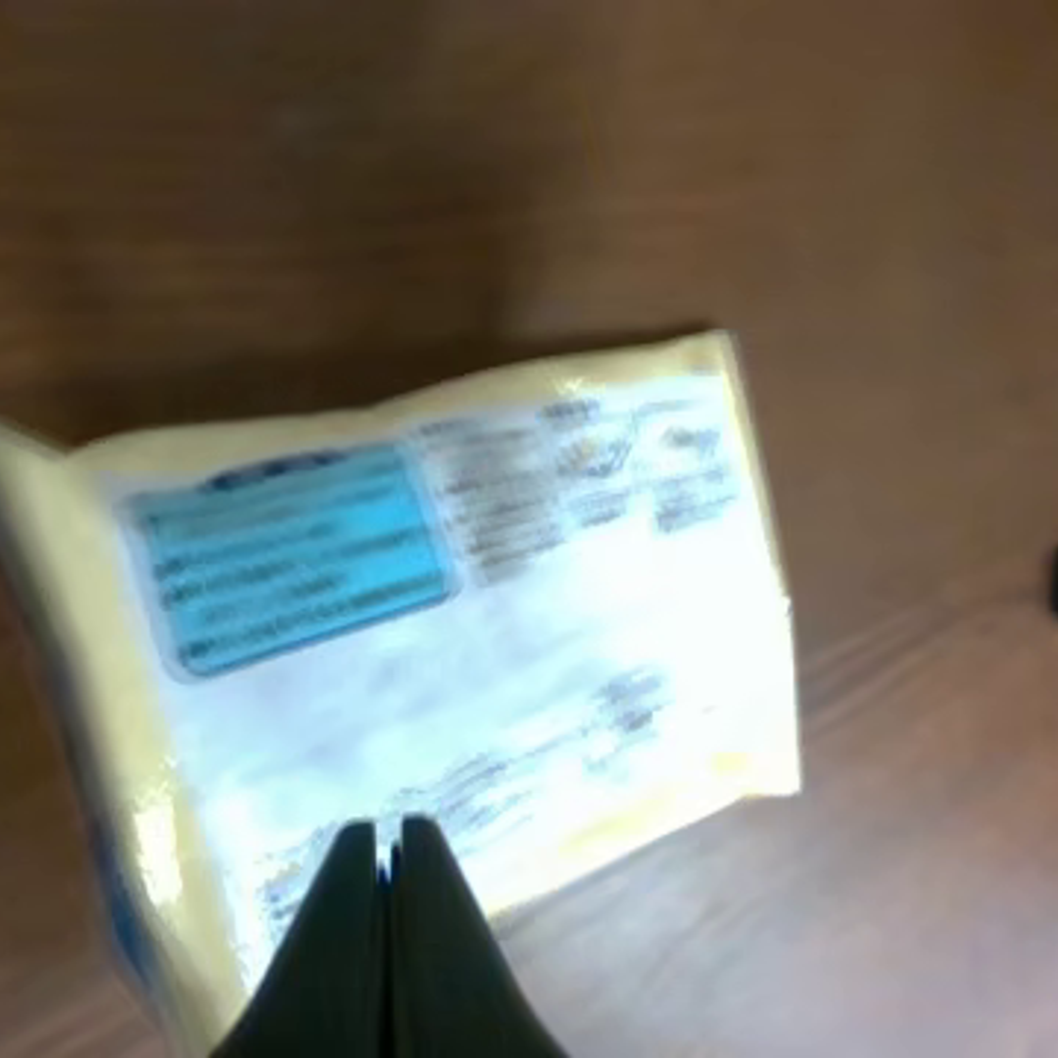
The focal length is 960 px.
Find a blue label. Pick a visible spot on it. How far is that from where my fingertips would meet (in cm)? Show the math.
Where the fingertips would meet: pixel (386, 869), depth ≈ 9.5 cm
Blue label: pixel (292, 553), depth ≈ 17.4 cm
Forward = object depth − fingertip depth = 17.4 − 9.5 = 7.9 cm
Right of the fingertips ≈ -1.8 cm
Down from the fingertips ≈ -3.0 cm
Straight-line distance = √(forward² + right² + down²) = √(7.9² + (-1.8)² + (-3.0)²) = 8.6 cm
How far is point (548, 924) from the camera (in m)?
0.257
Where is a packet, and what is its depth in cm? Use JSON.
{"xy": [409, 606], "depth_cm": 18.8}
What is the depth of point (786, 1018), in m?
0.313
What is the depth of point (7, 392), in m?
0.183
